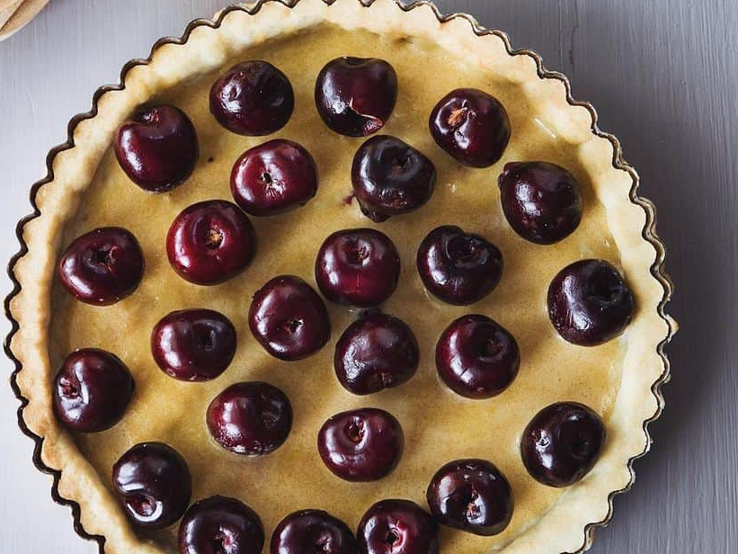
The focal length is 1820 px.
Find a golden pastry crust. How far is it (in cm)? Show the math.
Pixel: (309, 385)
Endpoints: (71, 122), (605, 516)
Size in pixels = √((605 - 71)² + (516 - 122)²) = 664 px
Real size ≈ 19.6 cm
Distance from the camera = focal length × real size / size in pixels = 1820 × 19.6 / 664 = 53.7 cm
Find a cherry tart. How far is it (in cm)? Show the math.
Pixel: (338, 324)
Endpoints: (13, 295), (659, 353)
Size in pixels = √((659 - 13)² + (353 - 295)²) = 649 px
Real size ≈ 19.0 cm
Distance from the camera = focal length × real size / size in pixels = 1820 × 19.0 / 649 = 53.3 cm
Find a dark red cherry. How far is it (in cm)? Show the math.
Pixel: (211, 243)
Endpoints: (168, 260), (253, 226)
Size in pixels = √((253 - 168)² + (260 - 226)²) = 92 px
Real size ≈ 2.6 cm
Distance from the camera = focal length × real size / size in pixels = 1820 × 2.6 / 92 = 51.4 cm
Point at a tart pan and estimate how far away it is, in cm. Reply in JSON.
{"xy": [573, 529], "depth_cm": 53.1}
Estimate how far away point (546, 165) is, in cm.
53.0
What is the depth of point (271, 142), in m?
0.54
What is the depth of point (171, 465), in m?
0.53
